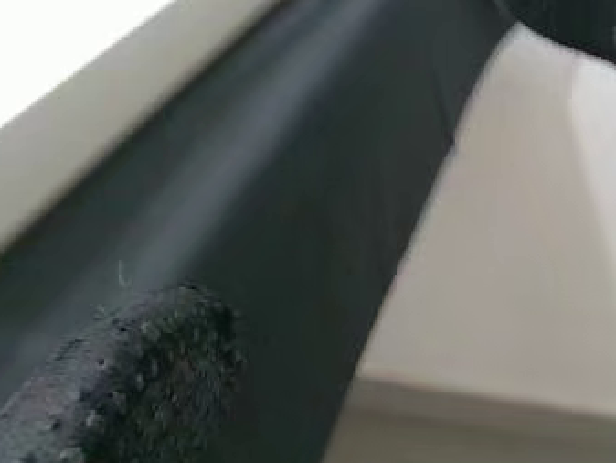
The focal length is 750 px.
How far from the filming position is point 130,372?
76 mm

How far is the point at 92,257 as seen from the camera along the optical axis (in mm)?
236

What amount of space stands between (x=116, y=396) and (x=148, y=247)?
164mm

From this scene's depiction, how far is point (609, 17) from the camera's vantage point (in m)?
0.08

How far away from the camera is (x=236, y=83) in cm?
32.1

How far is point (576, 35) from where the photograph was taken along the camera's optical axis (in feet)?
0.29

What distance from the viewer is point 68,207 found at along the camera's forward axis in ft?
0.86

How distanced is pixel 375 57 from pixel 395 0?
51 millimetres

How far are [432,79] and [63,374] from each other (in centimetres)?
35.2

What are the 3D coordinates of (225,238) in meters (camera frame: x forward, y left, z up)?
(0.238, 0.025, -0.002)

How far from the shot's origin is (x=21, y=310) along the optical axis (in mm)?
221

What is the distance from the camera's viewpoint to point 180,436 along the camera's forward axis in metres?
0.08

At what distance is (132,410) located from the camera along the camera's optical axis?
0.07m

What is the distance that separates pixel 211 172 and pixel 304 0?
0.563 feet

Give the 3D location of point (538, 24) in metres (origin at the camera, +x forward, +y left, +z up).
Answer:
(0.093, -0.030, 0.027)

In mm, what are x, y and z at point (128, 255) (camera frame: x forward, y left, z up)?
(233, 54, -7)
